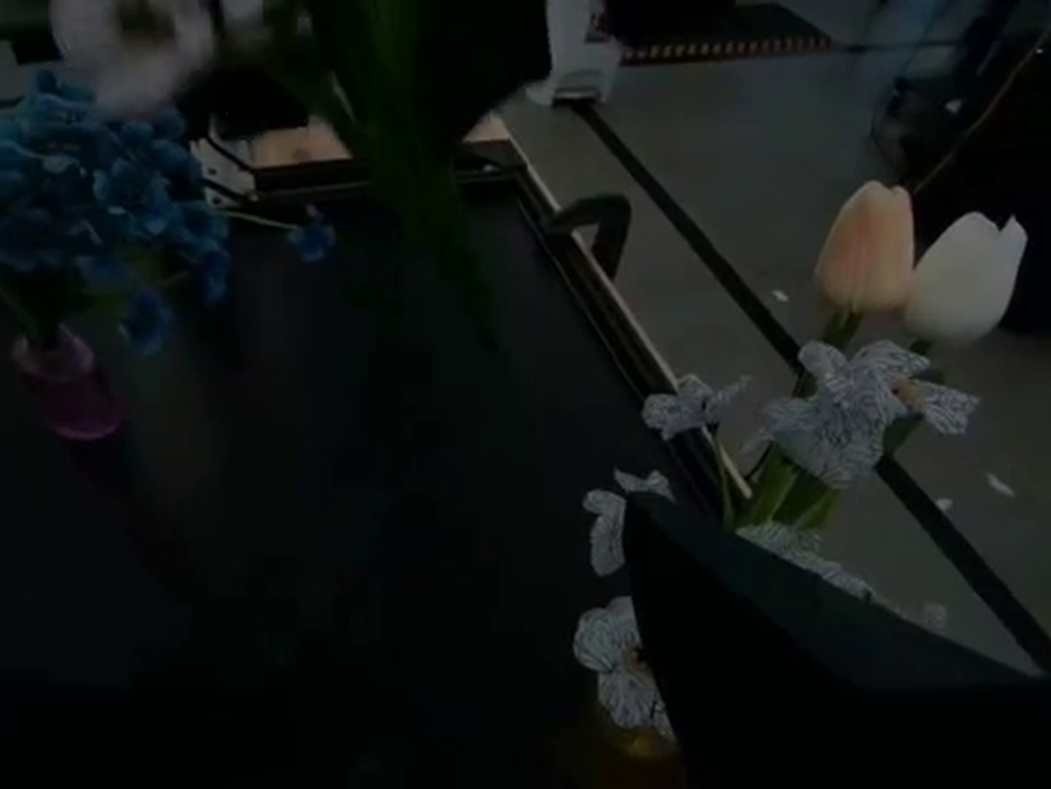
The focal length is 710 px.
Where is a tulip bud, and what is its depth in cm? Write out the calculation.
Position in the image: (868, 248)
Edge pixels: (864, 185), (864, 312)
Size in pixels = 312 − 185 = 127 px
Physical size ≈ 4.6 cm
Depth = focal length × physical size / size in pixels = 710 × 4.6 / 127 = 25.7 cm
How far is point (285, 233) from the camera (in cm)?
72.5
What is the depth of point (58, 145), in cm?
30.9
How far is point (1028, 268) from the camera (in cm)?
194.6
